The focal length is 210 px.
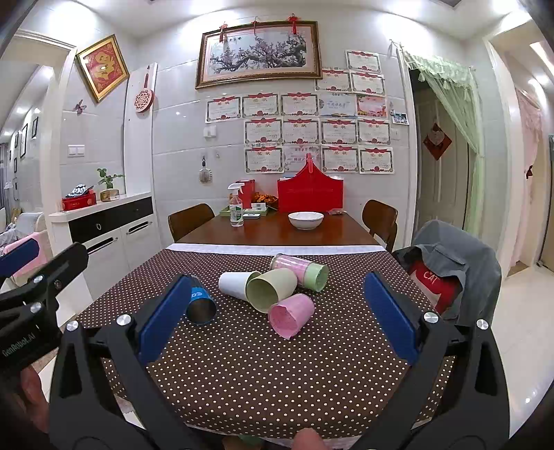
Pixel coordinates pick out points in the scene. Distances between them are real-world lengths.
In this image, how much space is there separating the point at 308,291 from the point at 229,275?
0.618 ft

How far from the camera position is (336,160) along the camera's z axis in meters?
1.446

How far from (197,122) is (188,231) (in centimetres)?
90.3

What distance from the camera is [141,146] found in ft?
4.967

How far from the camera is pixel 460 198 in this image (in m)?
1.569

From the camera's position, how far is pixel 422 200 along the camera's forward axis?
215.9cm

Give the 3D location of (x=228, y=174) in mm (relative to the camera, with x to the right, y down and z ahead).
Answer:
(-367, -293, 1532)

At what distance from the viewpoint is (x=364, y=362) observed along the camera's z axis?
0.255 metres

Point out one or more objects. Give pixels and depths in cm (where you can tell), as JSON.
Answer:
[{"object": "pink cup", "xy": [291, 314]}, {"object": "white cup", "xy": [235, 282], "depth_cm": 43.6}, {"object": "spray bottle", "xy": [235, 205], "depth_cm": 104.7}, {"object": "red box", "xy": [309, 193], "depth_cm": 130.8}, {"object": "grey jacket", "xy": [457, 255], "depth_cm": 53.8}, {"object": "tabletop", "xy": [262, 374], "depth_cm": 25.3}]

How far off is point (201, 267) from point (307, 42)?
167.5 centimetres

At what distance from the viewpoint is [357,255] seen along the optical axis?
2.171ft

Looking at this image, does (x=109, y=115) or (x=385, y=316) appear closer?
(x=385, y=316)

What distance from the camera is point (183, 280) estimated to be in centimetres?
10.0

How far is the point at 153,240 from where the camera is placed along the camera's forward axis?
5.251 feet

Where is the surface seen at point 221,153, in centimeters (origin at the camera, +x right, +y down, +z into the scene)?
(-42.5, -44.5, 150.5)

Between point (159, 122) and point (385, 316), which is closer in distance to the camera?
point (385, 316)

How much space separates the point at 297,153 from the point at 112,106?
1.692m

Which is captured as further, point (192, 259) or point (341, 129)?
point (341, 129)
